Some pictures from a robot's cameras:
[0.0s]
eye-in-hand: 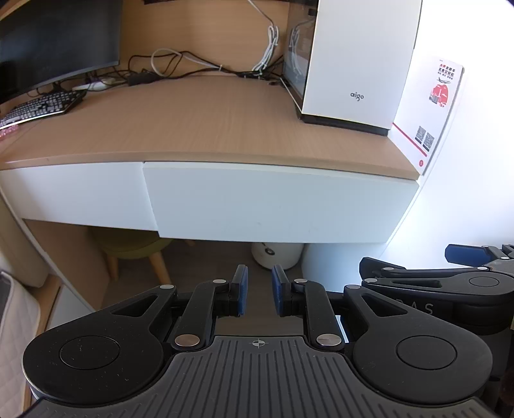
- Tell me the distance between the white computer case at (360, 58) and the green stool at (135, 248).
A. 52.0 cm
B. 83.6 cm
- B
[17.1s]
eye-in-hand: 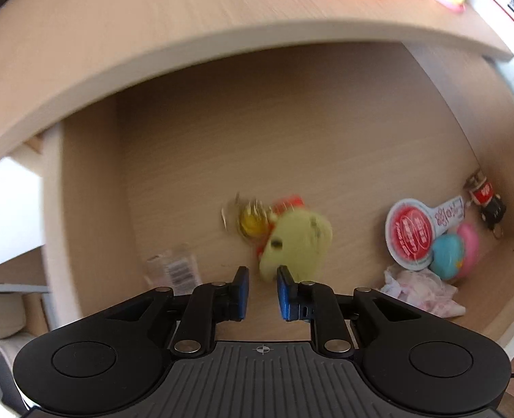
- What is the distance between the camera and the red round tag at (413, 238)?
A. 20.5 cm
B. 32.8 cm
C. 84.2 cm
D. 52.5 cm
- A
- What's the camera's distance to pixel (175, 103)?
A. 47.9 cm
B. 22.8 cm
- B
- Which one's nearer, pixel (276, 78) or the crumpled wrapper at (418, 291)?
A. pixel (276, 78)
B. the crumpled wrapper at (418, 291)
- B
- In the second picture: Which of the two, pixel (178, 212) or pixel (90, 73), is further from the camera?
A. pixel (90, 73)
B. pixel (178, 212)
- B
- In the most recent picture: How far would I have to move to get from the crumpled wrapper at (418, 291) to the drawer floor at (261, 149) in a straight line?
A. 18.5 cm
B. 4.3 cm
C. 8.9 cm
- A
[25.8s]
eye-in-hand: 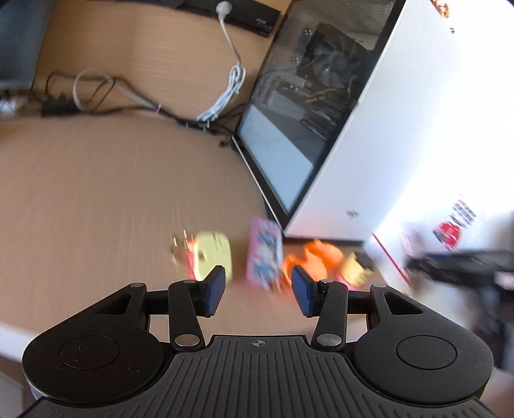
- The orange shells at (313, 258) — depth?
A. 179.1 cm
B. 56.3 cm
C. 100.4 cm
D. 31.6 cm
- D
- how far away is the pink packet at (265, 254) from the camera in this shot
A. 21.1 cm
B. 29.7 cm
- B
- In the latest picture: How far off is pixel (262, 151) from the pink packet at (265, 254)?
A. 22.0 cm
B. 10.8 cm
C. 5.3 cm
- A
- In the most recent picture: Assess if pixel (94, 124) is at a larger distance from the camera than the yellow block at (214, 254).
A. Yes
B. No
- A
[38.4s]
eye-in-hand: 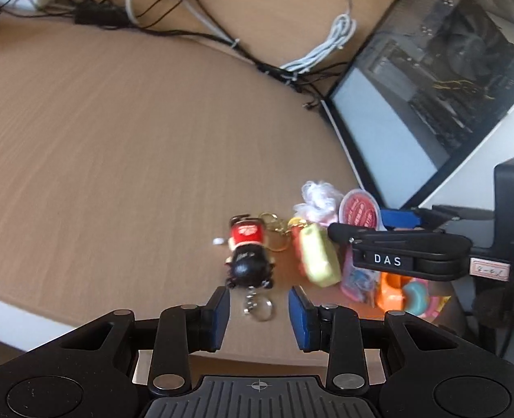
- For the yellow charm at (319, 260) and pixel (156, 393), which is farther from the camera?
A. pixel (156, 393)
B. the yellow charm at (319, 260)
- B
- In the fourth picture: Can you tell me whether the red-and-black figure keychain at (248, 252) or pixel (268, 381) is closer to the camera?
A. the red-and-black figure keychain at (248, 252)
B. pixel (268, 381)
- B
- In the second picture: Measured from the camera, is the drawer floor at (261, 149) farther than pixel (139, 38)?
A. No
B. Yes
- B
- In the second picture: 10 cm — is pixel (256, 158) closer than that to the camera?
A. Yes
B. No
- B
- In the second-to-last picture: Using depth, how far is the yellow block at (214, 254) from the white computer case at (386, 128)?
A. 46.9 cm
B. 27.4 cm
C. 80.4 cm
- B
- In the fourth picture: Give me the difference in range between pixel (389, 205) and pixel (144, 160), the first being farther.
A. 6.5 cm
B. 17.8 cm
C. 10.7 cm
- A
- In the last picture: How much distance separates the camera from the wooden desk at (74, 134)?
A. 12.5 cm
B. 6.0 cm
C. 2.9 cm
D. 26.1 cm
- D
